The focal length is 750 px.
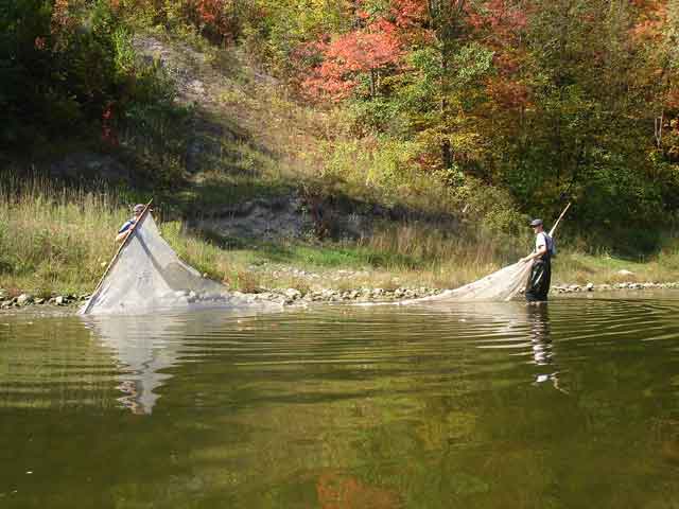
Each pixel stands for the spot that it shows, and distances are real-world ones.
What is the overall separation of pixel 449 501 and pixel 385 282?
13151 mm

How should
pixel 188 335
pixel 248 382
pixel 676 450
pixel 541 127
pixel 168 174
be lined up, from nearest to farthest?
pixel 676 450 < pixel 248 382 < pixel 188 335 < pixel 168 174 < pixel 541 127

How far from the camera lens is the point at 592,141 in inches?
1042

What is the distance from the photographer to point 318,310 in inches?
461

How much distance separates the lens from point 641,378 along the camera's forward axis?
199 inches

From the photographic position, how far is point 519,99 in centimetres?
2527

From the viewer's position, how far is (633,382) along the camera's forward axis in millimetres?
4906

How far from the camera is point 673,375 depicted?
5148mm

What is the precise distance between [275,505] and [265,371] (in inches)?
114

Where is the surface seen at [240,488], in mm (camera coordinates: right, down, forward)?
(-368, 867, 2779)

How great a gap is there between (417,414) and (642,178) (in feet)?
87.6

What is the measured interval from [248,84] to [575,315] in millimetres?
21869

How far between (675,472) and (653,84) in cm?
2924

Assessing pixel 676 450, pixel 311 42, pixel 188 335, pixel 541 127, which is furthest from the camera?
pixel 311 42

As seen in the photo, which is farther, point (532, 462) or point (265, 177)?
point (265, 177)

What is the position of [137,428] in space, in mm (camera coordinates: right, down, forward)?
(-992, 857, 3682)

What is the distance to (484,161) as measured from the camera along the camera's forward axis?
2734 centimetres

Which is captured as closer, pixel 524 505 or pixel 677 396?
pixel 524 505

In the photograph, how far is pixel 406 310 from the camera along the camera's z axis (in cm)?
1152

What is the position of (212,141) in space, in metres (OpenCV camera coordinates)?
(-4.13, -3.68, 24.41)

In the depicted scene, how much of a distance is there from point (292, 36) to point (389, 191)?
1267 centimetres

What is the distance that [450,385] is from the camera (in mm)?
4820

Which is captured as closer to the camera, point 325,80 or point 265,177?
point 265,177
